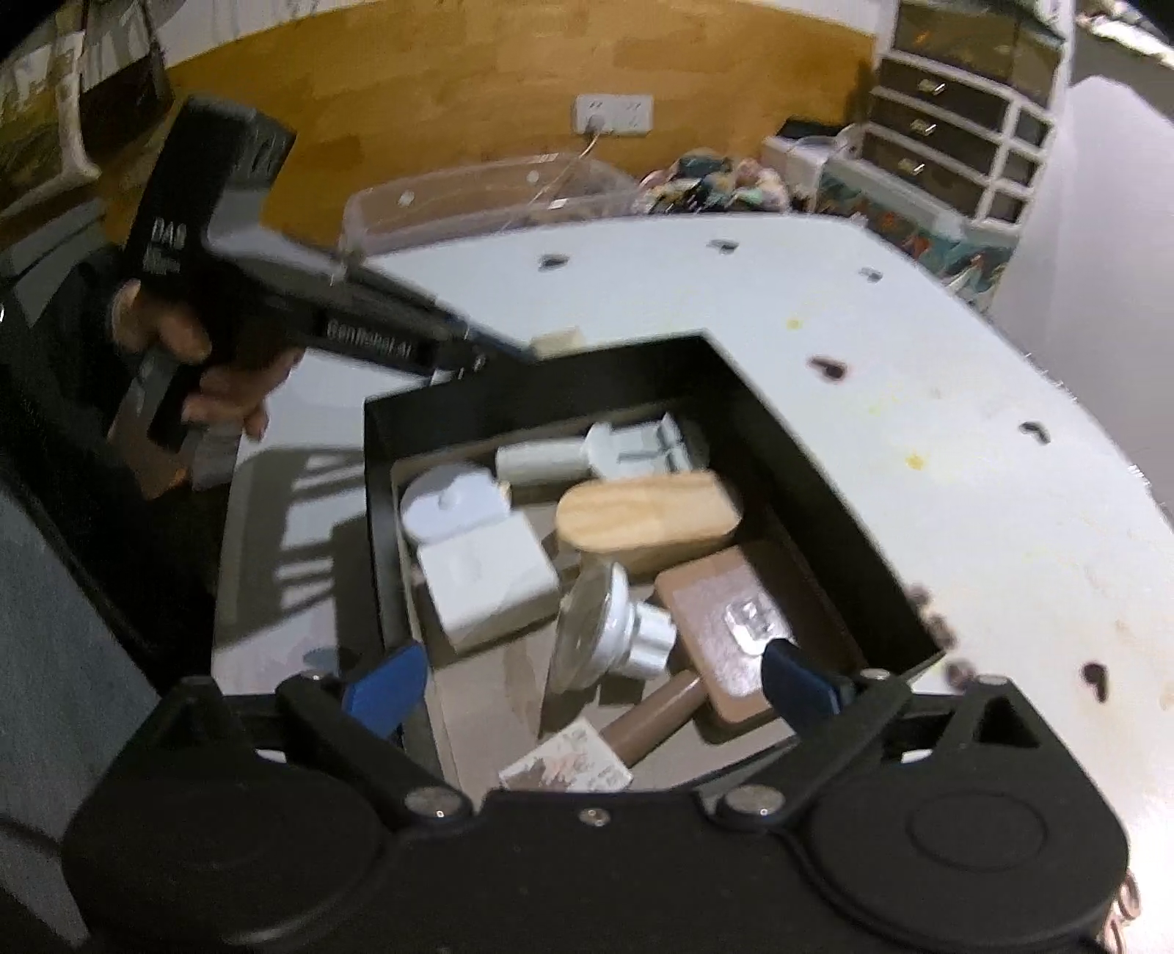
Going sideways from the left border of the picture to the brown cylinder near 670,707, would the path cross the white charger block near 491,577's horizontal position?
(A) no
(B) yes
B
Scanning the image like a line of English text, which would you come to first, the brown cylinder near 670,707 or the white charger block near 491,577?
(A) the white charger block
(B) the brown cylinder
A
